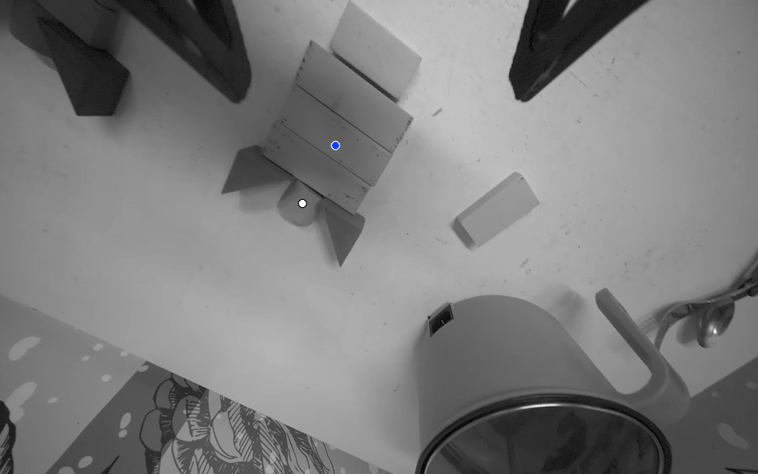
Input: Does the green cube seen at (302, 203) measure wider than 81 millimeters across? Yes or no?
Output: No.
